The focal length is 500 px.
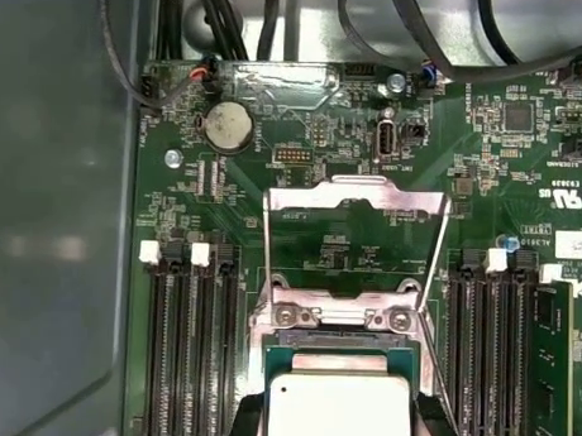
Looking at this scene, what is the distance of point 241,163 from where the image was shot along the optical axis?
0.704 feet

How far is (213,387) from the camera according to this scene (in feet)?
0.681

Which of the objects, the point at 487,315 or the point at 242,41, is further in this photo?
the point at 242,41

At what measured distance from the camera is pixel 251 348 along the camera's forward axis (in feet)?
0.678

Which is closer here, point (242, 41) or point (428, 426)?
point (428, 426)

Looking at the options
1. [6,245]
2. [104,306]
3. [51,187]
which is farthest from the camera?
[104,306]

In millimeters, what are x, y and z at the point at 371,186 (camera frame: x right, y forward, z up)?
(26, 161, 10)

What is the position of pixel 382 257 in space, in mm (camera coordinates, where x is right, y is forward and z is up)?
(38, 211, -16)

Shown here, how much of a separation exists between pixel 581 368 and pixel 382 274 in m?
0.090

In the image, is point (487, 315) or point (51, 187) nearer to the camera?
point (51, 187)

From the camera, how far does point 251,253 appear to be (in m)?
0.213

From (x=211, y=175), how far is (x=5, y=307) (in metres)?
0.104

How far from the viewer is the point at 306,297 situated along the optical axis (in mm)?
205

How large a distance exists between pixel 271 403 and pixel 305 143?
0.110 meters

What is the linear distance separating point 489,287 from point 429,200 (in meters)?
0.062

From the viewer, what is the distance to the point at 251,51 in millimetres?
234

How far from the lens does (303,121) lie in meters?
0.215

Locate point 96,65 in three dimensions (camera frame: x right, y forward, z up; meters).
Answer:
(-0.070, 0.179, 0.055)

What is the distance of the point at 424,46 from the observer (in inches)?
7.02

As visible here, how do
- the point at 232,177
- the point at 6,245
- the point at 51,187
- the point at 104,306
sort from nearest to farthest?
the point at 6,245 → the point at 51,187 → the point at 104,306 → the point at 232,177

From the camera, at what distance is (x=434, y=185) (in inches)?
8.34

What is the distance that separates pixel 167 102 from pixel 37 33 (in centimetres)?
6.9
